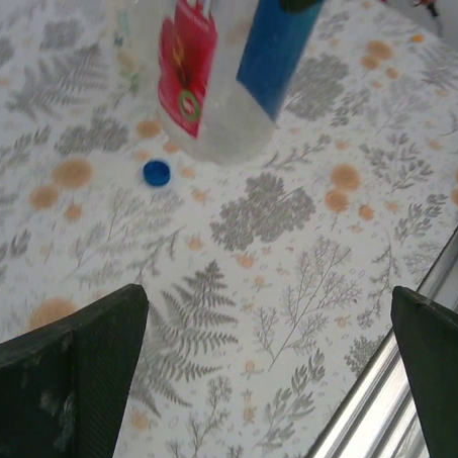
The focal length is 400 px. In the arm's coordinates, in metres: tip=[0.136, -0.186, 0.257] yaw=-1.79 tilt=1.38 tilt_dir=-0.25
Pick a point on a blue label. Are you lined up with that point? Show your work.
Blue label: at (278, 37)
Going straight down, the gripper lands at: (226, 394)
Error right in the picture ≈ -0.003 m
Error up in the picture ≈ 0.084 m
Picture right, in the arm's axes = (cos(yaw), sin(yaw)) = (cos(-1.79), sin(-1.79)) = (-0.217, -0.976)
Picture up, in the arm's axes = (-sin(yaw), cos(yaw)) = (0.976, -0.217)
Move = error right · picture right + error up · picture up = -0.003 · (-0.217, -0.976) + 0.084 · (0.976, -0.217) = (0.083, -0.015) m
Target = tip + move = (0.136, -0.186) + (0.083, -0.015) = (0.219, -0.201) m
Distance to move = √(0.083² + (-0.015)²) = 0.084 m
Lined up (within 0.02 m)? 0.084 ≥ 0.02, so no
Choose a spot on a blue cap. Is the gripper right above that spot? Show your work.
Blue cap: at (157, 172)
Going straight down, the gripper lands at: (226, 394)
Error right in the picture ≈ -0.094 m
Error up in the picture ≈ 0.237 m
Picture right, in the arm's axes = (cos(yaw), sin(yaw)) = (cos(-1.79), sin(-1.79)) = (-0.217, -0.976)
Picture up, in the arm's axes = (-sin(yaw), cos(yaw)) = (0.976, -0.217)
Move = error right · picture right + error up · picture up = -0.094 · (-0.217, -0.976) + 0.237 · (0.976, -0.217) = (0.252, 0.040) m
Target = tip + move = (0.136, -0.186) + (0.252, 0.040) = (0.388, -0.146) m
Distance to move = √(0.252² + 0.040²) = 0.255 m
Lined up (within 0.02 m)? 0.255 ≥ 0.02, so no
